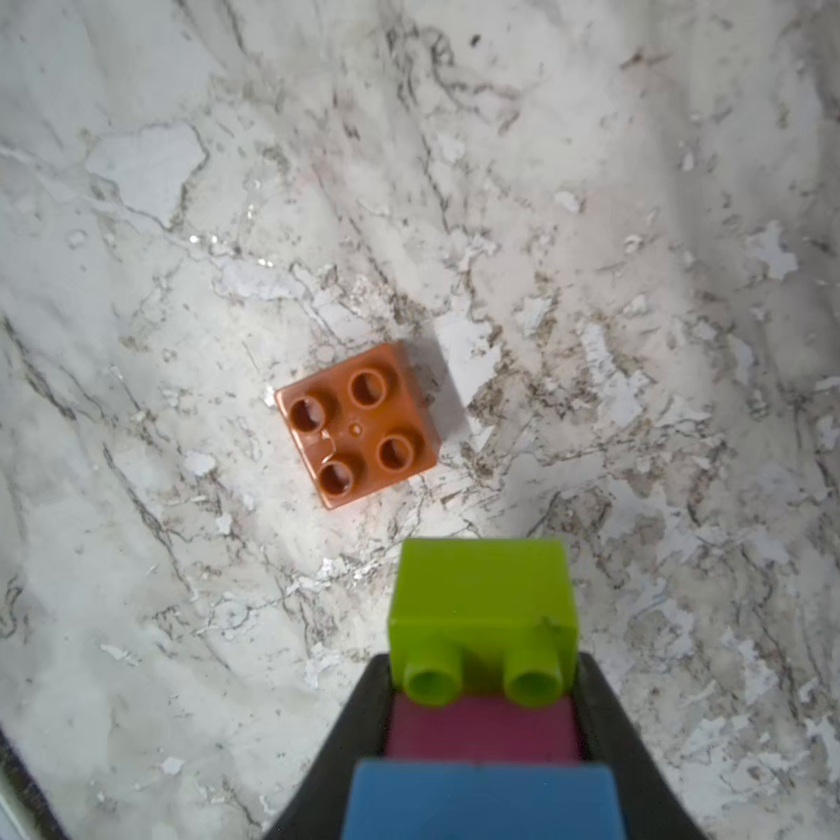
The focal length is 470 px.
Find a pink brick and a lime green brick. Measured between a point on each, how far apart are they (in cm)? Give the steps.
Pink brick: at (481, 730), depth ~ 7.5 cm
Lime green brick: at (481, 628), depth ~ 7.4 cm
Offset across the image ~ 1.6 cm
Depth offset = 7.5 - 7.4 = 0.1 cm
Distance = sqrt(offset across the image**2 + depth offset**2) = sqrt(1.6**2 + 0.1**2) = 1.6 cm
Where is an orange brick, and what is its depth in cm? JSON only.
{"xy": [355, 412], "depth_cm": 11.7}
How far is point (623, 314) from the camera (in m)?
0.133
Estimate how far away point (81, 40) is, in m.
0.118
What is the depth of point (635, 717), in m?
0.158
